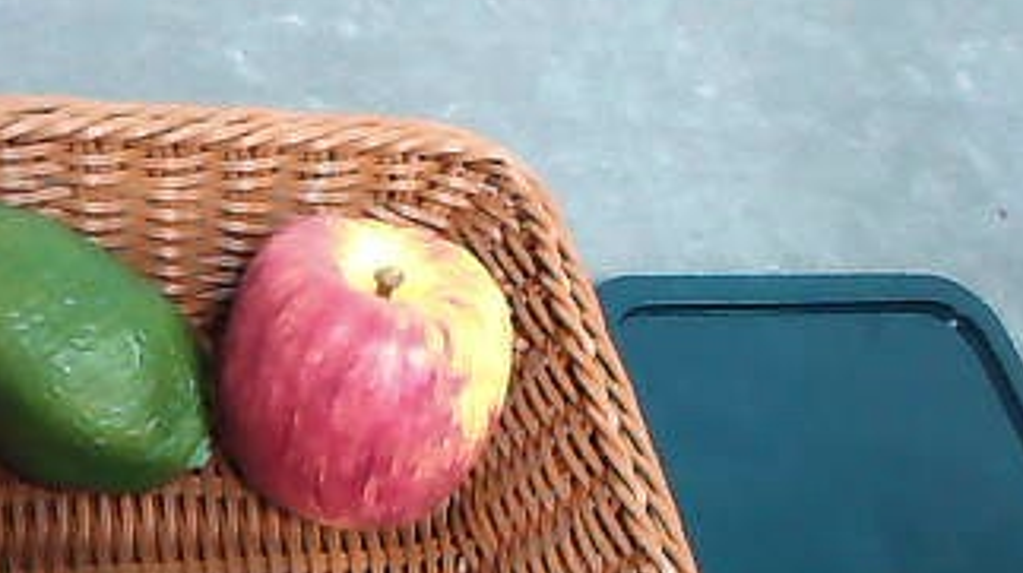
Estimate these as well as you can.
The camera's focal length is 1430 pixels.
When the green avocado at (45, 346) is pulled away from the red apple at (362, 362), which side of the green avocado at (45, 346) goes last, left or right?
=> right
Hauling the red apple at (362, 362) over to the green avocado at (45, 346), which side of the red apple at (362, 362) is the trailing side, left or right?
=> right
